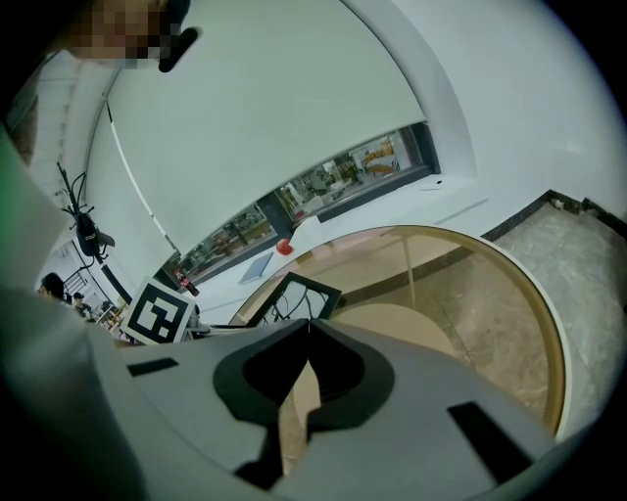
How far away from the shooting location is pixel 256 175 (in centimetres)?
62.0

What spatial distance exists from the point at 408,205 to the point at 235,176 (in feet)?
2.533

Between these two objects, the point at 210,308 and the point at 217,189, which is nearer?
the point at 217,189

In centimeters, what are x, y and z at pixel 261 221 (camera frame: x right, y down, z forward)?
(-35.4, -19.4, 98.3)

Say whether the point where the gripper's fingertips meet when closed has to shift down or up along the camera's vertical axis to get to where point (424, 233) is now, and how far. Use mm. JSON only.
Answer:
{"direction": "up", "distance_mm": 89}

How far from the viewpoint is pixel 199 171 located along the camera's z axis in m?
0.610

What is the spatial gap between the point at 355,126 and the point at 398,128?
19.3cm

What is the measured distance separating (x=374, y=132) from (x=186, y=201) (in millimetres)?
1031

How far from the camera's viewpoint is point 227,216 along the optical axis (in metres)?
0.729

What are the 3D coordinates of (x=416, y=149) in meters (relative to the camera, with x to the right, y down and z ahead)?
(0.587, -0.568, 0.639)

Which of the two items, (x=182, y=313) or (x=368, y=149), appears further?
(x=368, y=149)

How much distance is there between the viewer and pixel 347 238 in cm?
42.4

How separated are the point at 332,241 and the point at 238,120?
67.4cm

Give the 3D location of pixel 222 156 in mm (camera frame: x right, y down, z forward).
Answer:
(-426, -447, 575)

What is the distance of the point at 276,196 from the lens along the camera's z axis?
0.794 metres

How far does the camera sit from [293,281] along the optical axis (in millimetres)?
280

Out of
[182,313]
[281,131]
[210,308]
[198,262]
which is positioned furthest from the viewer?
[198,262]

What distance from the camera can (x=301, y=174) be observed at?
62.6cm

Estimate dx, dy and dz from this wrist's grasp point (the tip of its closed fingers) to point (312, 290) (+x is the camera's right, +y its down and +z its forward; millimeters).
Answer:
(6, 19, 154)

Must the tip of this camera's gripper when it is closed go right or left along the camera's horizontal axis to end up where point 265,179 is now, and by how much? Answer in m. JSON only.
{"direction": "left", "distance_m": 0.211}

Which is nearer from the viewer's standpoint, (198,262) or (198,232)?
(198,232)

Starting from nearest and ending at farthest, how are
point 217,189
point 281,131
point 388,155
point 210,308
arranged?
point 281,131 < point 217,189 < point 210,308 < point 388,155

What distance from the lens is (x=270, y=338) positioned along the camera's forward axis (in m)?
0.068

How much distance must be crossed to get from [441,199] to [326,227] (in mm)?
511

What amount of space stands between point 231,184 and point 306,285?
0.661m

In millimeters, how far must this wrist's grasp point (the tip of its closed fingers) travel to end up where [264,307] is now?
183

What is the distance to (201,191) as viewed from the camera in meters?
0.661
